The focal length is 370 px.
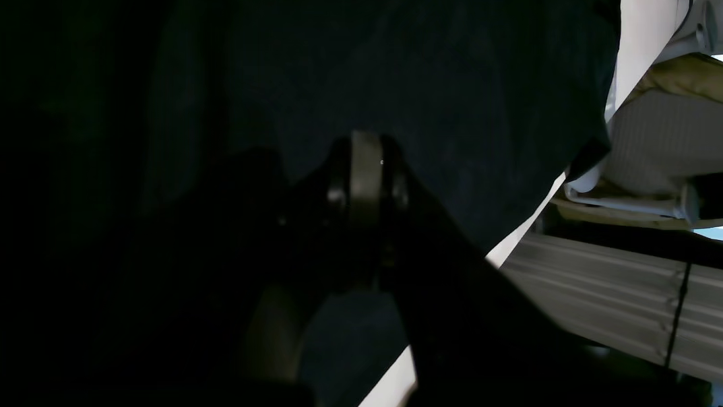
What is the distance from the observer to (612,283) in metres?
0.31

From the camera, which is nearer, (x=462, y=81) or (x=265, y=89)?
(x=265, y=89)

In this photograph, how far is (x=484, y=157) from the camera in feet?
0.84

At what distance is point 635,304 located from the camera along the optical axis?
0.29 metres

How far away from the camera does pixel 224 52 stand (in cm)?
13.8

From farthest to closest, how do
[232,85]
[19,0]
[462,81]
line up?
[462,81] → [232,85] → [19,0]

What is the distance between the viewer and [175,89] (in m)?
0.13

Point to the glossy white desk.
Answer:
[638, 19]

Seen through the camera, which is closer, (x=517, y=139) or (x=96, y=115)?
(x=96, y=115)

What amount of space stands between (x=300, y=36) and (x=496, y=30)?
0.16 meters

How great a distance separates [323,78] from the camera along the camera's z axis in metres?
0.17

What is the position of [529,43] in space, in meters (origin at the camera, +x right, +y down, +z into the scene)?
(0.132, -0.126, 0.283)

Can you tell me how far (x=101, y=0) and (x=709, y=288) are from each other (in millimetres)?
384

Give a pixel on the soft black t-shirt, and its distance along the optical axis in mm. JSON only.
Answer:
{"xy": [391, 47], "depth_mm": 194}

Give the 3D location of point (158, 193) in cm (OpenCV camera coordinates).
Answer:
(-7.2, -0.4, 12.9)

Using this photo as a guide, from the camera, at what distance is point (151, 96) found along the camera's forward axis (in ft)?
0.40

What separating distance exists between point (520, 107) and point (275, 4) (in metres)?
0.21

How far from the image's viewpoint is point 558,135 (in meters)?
0.33
